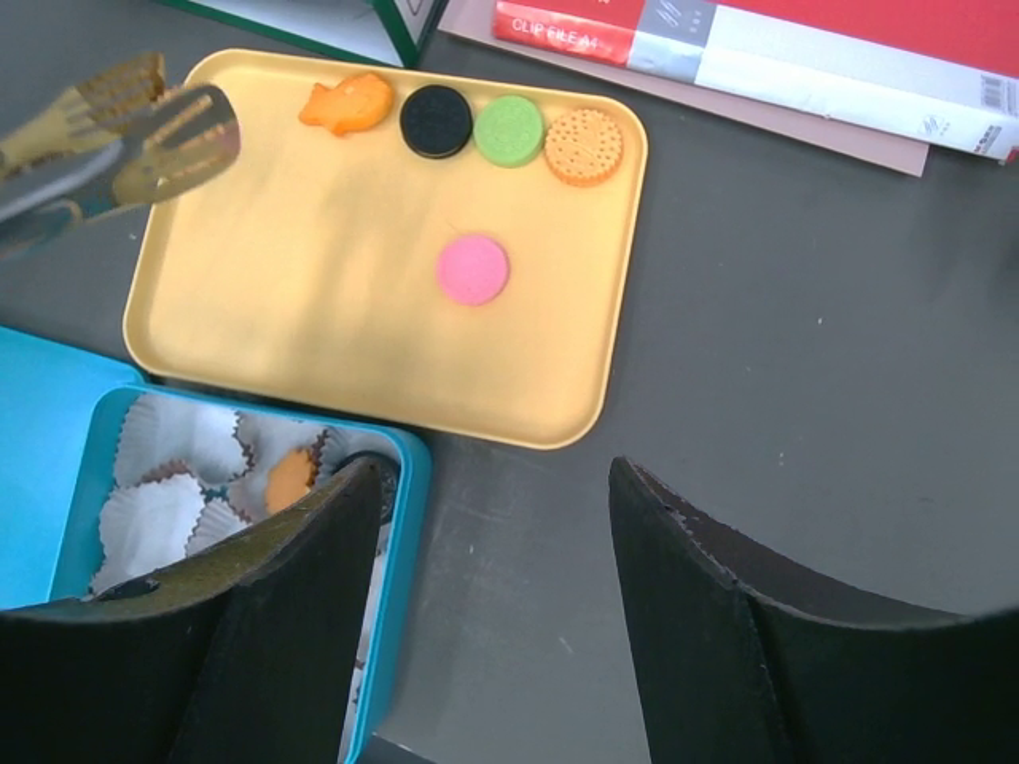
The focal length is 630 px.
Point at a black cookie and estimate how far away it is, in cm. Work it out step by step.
Position in the image: (437, 120)
Edges: (436, 85), (436, 158)
Apparent size = 158 - 85 = 73 px
Actual size ≈ 4.8 cm
Distance from the camera = focal length × actual size / apparent size = 630 × 4.8 / 73 = 41.4 cm
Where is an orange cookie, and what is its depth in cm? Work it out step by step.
Position in the image: (585, 136)
Edges: (545, 147), (623, 147)
Apparent size = 623 - 545 = 78 px
Actual size ≈ 4.8 cm
Distance from the camera = focal length × actual size / apparent size = 630 × 4.8 / 78 = 38.8 cm
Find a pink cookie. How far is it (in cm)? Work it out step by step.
Position in the image: (472, 271)
Edges: (448, 245), (498, 295)
Apparent size = √((498 - 448)² + (295 - 245)²) = 71 px
Actual size ≈ 4.5 cm
Distance from the camera = focal length × actual size / apparent size = 630 × 4.5 / 71 = 39.9 cm
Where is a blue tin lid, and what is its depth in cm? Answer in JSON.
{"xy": [54, 382], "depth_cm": 40.9}
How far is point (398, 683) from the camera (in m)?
0.370
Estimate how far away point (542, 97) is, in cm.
39.3
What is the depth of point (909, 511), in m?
0.356
